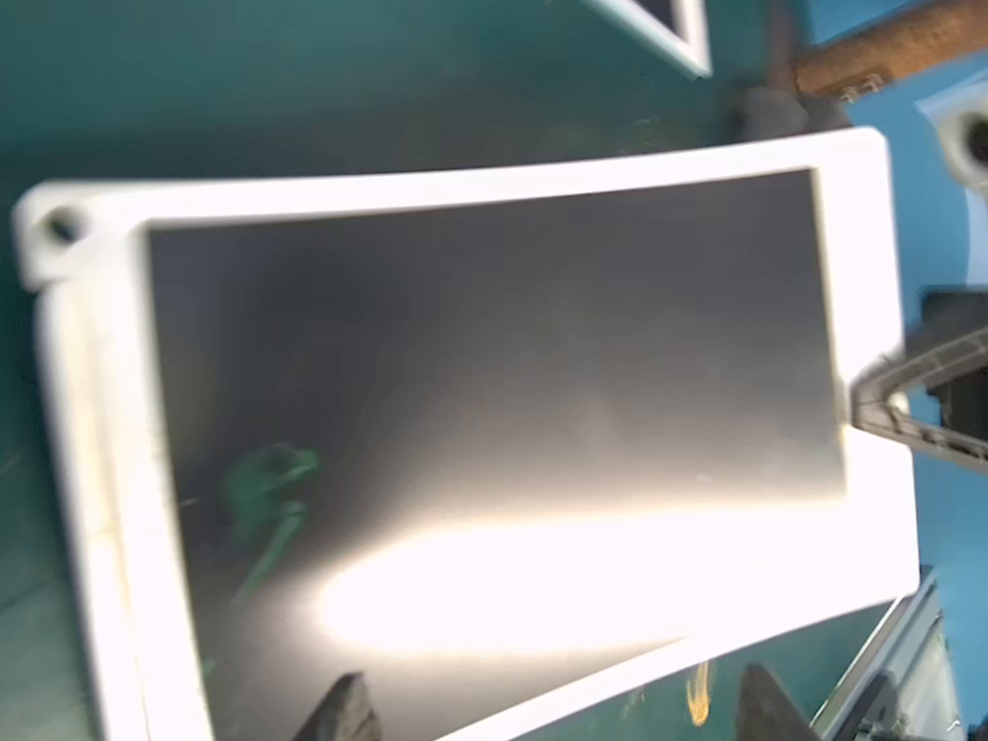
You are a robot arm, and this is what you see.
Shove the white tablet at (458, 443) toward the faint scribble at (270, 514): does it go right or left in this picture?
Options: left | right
left
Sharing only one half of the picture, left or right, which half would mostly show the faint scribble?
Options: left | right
left
